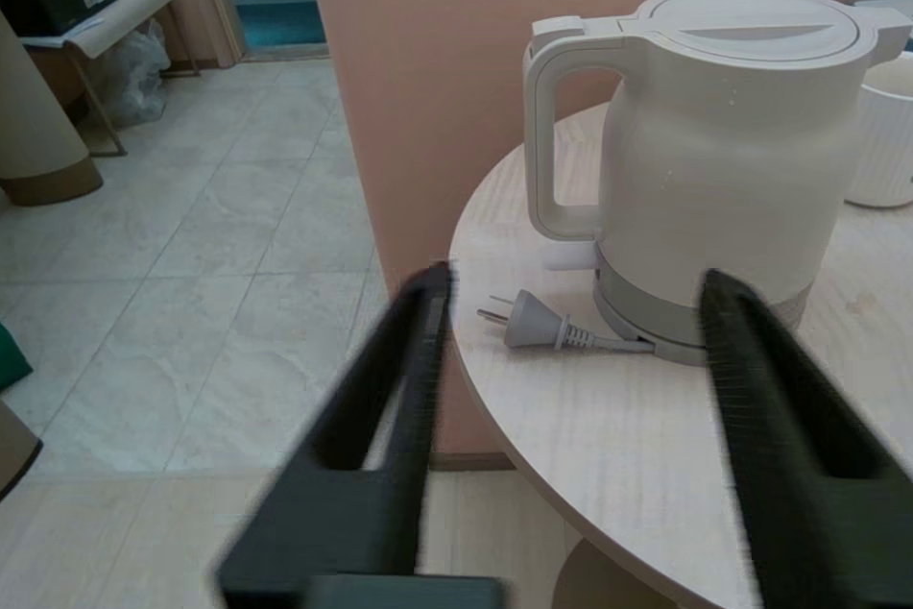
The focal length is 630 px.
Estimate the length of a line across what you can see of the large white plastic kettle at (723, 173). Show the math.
True size ≈ 17.4 cm
Endpoints: (525, 135), (842, 196)
Size in pixels = √((842 − 525)² + (196 − 135)²) = 323 px
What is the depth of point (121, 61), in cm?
221.6
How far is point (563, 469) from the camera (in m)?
0.343
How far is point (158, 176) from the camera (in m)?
2.052
